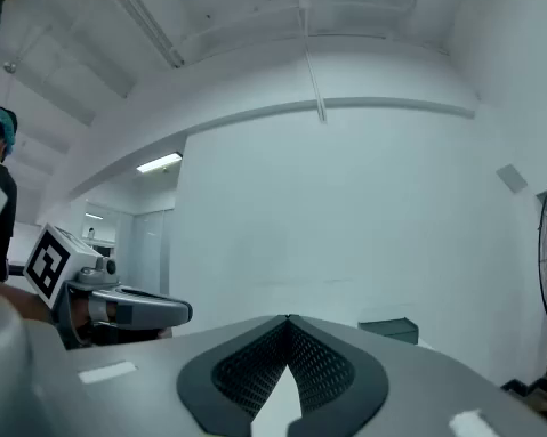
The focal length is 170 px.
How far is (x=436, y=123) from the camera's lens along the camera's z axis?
2.515 feet

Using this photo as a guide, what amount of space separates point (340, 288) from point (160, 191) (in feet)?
12.600

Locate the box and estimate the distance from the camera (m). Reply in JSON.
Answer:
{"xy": [388, 332], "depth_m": 0.509}

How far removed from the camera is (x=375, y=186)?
789mm

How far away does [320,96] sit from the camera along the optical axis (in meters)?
0.958

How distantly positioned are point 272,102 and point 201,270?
1.144 m

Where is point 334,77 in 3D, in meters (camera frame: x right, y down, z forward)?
(0.389, -0.990, 0.977)

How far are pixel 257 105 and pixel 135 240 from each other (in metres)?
3.999

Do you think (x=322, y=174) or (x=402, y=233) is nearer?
(x=402, y=233)

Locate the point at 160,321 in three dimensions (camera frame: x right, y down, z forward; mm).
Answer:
(-117, 101, 143)

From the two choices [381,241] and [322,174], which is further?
[322,174]

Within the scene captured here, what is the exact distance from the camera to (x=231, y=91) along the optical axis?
1.196 meters

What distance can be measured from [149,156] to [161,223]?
214.9cm

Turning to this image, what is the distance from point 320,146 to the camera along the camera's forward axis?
92.6 centimetres

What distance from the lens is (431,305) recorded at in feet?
1.854

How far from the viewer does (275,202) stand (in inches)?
35.84

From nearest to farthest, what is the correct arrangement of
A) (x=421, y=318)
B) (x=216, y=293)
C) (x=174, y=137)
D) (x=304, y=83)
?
(x=421, y=318)
(x=216, y=293)
(x=304, y=83)
(x=174, y=137)

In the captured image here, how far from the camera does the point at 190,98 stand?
134.1cm
